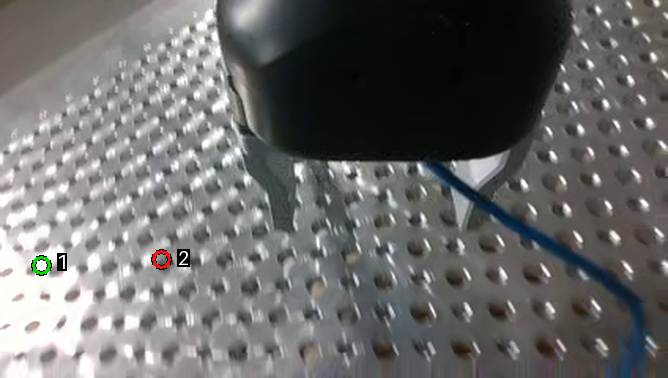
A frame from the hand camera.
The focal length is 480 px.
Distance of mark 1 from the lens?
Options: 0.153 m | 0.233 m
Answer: 0.233 m
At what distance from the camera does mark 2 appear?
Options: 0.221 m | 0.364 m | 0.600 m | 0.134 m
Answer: 0.221 m
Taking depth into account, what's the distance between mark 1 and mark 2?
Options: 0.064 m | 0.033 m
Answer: 0.064 m
